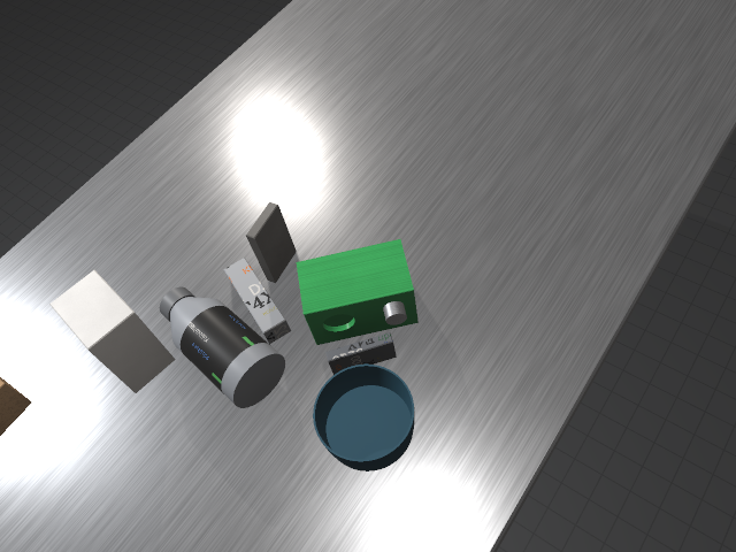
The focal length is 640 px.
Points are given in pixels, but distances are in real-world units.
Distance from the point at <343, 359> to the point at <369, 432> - 6.0 centimetres
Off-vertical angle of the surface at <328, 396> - 5°
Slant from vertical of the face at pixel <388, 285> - 90°
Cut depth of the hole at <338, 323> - 0.5 centimetres
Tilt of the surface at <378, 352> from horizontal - 89°
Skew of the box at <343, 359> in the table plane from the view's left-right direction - 15°
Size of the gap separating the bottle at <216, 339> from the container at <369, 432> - 4.5 centimetres
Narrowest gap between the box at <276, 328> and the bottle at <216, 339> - 0.5 centimetres
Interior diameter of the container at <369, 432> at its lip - 7.2 centimetres
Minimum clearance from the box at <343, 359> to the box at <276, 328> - 5.1 centimetres
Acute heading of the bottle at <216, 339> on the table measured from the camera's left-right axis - 44°
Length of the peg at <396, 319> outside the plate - 1.2 centimetres
